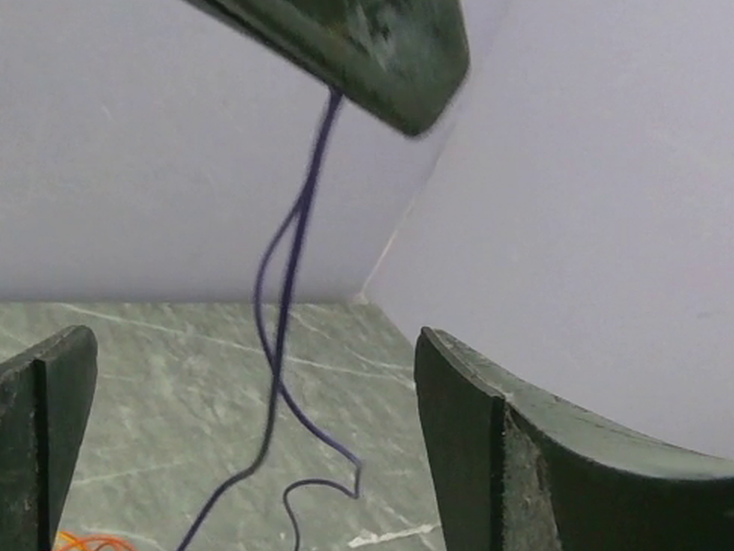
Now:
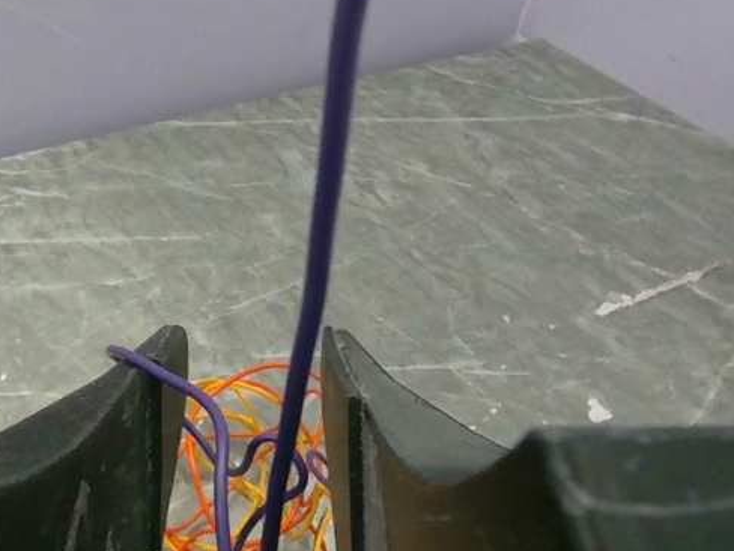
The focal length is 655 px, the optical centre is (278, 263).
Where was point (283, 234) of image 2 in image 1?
[132, 427]
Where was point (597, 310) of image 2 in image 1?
[350, 542]
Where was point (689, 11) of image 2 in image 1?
[472, 322]
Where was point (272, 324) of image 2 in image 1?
[103, 503]
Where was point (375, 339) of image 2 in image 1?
[179, 532]
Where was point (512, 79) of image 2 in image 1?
[344, 334]
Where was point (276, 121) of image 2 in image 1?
[152, 326]
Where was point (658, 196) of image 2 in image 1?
[420, 458]
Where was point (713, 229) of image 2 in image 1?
hidden
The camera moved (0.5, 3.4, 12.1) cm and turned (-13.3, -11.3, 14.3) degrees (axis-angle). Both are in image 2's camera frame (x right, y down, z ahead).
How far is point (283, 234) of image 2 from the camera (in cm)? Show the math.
Same point in image 1: (132, 427)
Lens distortion: small
Corrected for the turn = (132, 427) rotated by (13.3, 11.3, -14.3) degrees = (289, 285)
Shift in y = 285 - 234 = 51 px
Pixels from centre = 285 - 263 = 22 px
Depth = (focal length * move down - pixels from centre * move ahead) / shift = (655 * 3.4 - 22 * 12.1) / 51 = (2227 - 266.2) / 51 = 1960.8 / 51 = 38.4 cm
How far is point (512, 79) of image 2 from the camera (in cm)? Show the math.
Same point in image 1: (344, 334)
Lens distortion: small
Corrected for the turn = (344, 334) rotated by (13.3, 11.3, -14.3) degrees = (476, 146)
Shift in y = 146 - 79 = 67 px
Pixels from centre = 146 - 263 = -117 px
Depth = (focal length * move down - pixels from centre * move ahead) / shift = (655 * 3.4 - (-117) * 12.1) / 67 = (2227 - (-1415.7)) / 67 = 3642.7 / 67 = 54.4 cm
